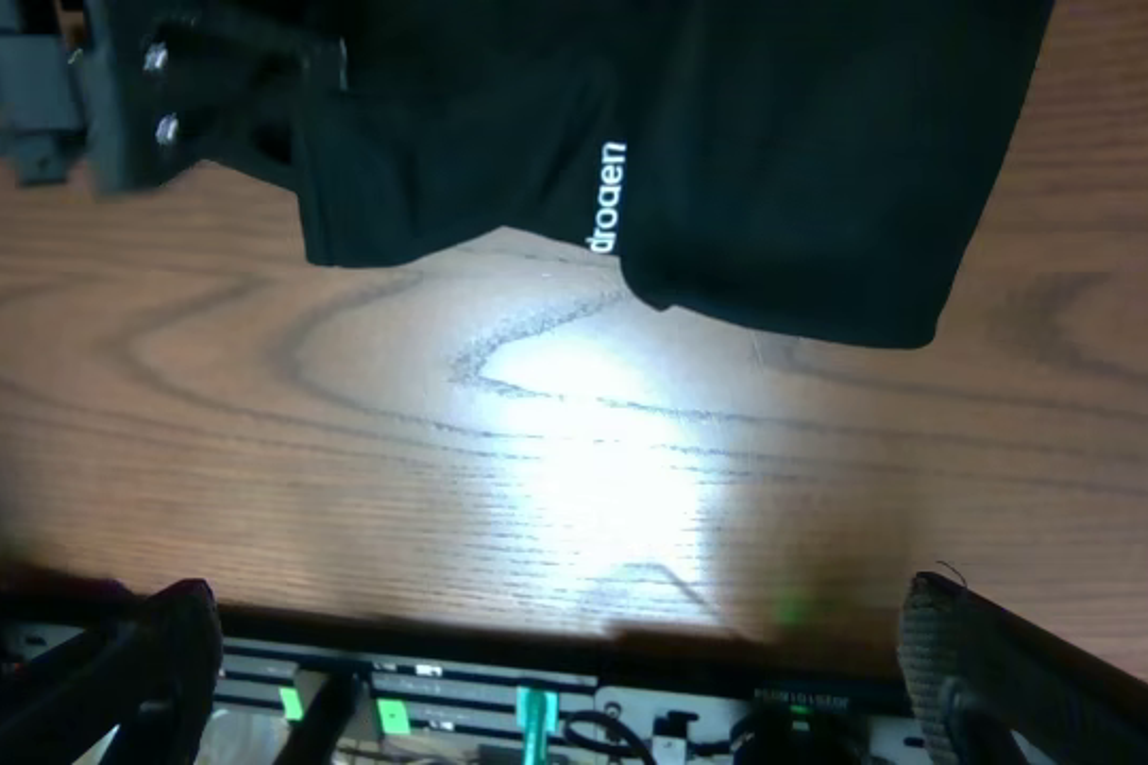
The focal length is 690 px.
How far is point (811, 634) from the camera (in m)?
0.341
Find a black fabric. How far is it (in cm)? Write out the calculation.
Location: (794, 124)
Endpoints: (302, 173), (995, 173)
Apparent size = 995 − 302 = 693 px
Actual size ≈ 25.7 cm
Depth = focal length × actual size ÷ apparent size = 690 × 25.7 ÷ 693 = 25.6 cm
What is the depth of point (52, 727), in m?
0.065
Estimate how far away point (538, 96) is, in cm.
26.3
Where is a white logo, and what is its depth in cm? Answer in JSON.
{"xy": [613, 149], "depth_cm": 26.8}
